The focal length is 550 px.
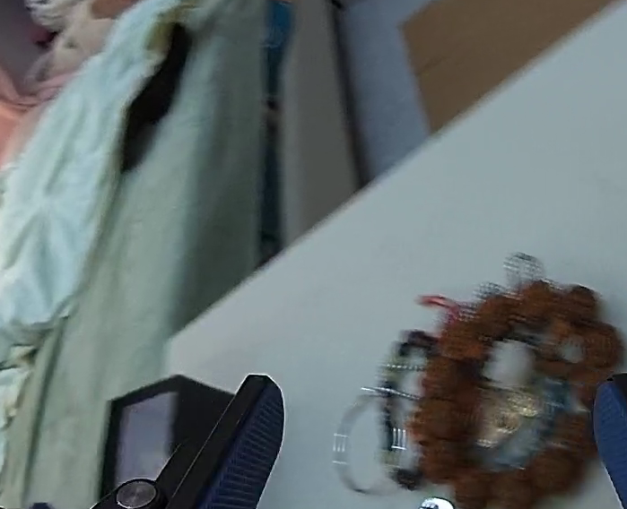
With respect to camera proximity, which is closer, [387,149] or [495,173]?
[495,173]

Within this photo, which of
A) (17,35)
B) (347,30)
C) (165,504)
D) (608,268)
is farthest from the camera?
(17,35)

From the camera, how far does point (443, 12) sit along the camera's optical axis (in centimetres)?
120.6

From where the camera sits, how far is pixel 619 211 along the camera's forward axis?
21.0 cm

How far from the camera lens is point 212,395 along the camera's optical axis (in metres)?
0.320

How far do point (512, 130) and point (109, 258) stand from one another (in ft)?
1.925

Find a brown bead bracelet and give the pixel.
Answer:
(518,398)

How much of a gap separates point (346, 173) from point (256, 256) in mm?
367

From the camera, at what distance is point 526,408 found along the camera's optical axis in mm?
189

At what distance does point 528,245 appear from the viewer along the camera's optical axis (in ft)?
0.792

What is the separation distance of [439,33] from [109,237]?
85.7 centimetres

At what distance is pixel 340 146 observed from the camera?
3.285 ft

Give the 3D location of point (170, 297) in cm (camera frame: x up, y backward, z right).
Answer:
(-4.1, -53.3, -14.2)

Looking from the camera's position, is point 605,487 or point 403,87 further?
point 403,87

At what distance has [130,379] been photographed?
508mm

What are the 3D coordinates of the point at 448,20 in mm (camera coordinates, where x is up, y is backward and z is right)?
(546, -1177, 294)

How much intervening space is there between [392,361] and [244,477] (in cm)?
19.1

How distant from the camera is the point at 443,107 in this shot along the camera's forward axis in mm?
1055
